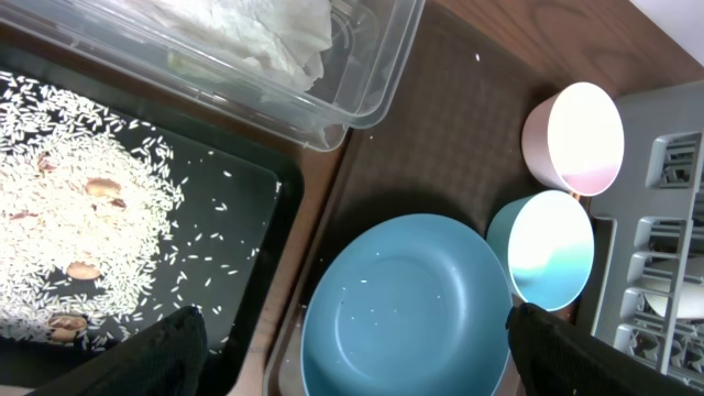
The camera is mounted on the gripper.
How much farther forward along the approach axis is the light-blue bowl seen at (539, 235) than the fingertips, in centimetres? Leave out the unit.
26.5
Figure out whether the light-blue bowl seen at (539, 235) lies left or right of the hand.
right
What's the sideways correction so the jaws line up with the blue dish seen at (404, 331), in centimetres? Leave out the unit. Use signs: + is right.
4.7
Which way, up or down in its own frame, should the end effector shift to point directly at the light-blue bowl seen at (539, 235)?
down
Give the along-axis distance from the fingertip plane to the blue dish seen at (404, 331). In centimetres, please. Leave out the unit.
17.6
